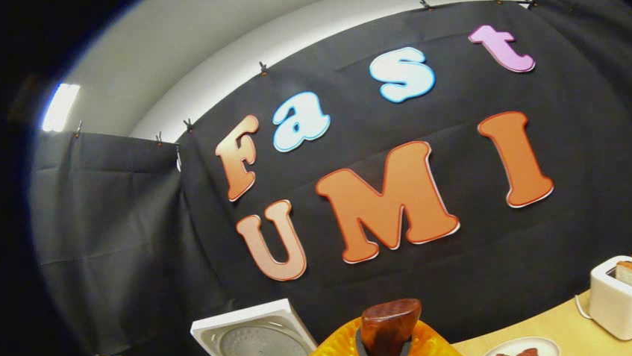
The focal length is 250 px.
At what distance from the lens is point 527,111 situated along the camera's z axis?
477mm

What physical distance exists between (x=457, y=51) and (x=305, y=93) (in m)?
0.557

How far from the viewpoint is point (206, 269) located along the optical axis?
38.18 inches

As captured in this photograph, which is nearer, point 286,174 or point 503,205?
point 503,205

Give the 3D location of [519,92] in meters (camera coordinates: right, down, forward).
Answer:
(0.579, -0.332, 0.492)

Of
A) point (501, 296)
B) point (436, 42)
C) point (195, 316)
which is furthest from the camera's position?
point (195, 316)

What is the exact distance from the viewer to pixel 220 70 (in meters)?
1.138

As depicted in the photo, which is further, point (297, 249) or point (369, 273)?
point (297, 249)

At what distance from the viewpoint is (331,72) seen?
81.0 cm

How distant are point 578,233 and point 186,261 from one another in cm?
148.2

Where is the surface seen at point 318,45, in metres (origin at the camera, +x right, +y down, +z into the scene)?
(-0.035, -0.625, 0.868)

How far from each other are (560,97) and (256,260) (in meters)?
1.289

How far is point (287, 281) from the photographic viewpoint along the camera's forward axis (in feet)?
2.665

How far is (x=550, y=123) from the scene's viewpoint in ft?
1.431

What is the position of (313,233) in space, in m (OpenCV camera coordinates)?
(-0.014, 0.200, 0.750)

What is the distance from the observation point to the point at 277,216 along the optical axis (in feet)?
2.705

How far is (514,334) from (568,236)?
36.9 centimetres

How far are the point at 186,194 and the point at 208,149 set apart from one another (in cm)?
28.5

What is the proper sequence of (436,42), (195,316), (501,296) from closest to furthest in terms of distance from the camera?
(501,296) → (436,42) → (195,316)

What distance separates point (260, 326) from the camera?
1.107 feet

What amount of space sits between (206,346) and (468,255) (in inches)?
27.08

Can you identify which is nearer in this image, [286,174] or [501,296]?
[501,296]

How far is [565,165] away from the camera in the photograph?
402 mm
